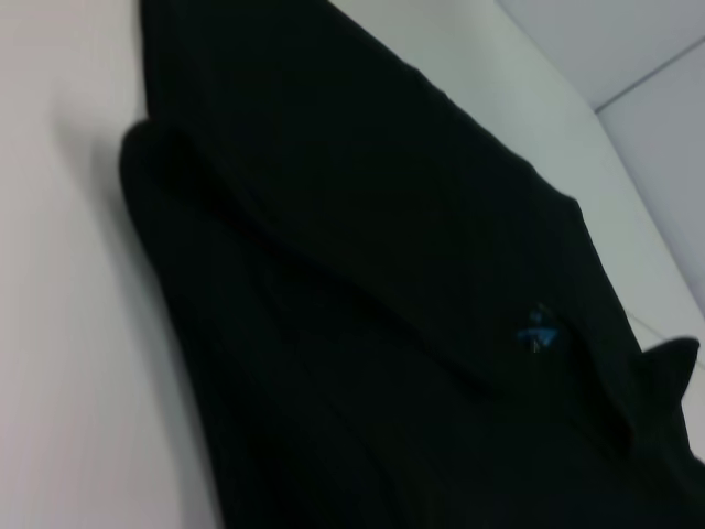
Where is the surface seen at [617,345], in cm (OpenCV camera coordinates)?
(21.5, 6.0, 53.3)

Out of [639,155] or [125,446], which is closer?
[125,446]

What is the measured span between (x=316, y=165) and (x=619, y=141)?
92.7cm

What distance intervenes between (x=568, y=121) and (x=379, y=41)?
52.3 centimetres

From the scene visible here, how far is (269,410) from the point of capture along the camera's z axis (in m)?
0.210

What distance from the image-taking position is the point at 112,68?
0.255 meters

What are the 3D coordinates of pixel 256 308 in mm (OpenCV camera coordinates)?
(-31, 14, 236)

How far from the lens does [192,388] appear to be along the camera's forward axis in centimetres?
20.4

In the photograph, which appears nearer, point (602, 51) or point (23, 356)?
point (23, 356)

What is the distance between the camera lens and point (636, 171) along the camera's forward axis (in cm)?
108.3

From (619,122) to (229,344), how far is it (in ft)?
3.532

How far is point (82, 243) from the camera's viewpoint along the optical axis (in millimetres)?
202

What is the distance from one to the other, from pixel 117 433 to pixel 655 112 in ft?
3.650

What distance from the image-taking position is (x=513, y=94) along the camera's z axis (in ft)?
2.498

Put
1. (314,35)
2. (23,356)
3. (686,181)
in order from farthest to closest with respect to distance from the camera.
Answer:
(686,181), (314,35), (23,356)

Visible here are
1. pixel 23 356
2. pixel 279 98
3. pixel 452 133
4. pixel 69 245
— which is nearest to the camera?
pixel 23 356

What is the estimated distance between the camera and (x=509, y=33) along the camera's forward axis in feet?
3.088

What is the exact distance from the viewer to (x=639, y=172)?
1.080 m

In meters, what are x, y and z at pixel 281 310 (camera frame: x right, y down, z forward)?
(-0.024, 0.016, 0.257)

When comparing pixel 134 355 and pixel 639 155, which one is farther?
pixel 639 155

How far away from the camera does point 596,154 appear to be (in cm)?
96.4

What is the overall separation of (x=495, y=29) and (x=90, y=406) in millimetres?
825

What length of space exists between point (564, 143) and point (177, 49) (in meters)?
0.640
